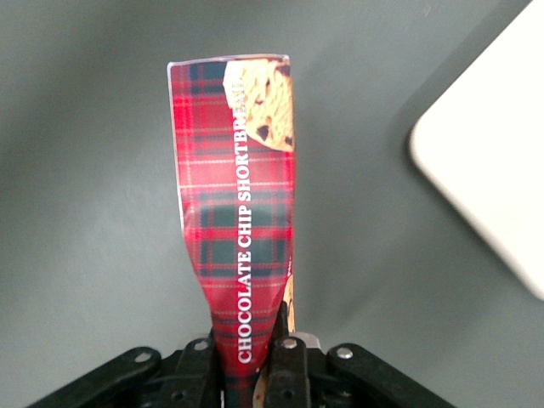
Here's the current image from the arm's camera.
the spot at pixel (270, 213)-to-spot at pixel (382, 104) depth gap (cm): 20
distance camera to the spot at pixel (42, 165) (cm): 29
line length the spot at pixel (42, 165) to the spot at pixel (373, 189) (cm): 30
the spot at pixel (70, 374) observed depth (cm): 31
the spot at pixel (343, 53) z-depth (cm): 29
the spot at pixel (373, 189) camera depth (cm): 32
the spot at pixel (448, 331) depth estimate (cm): 34
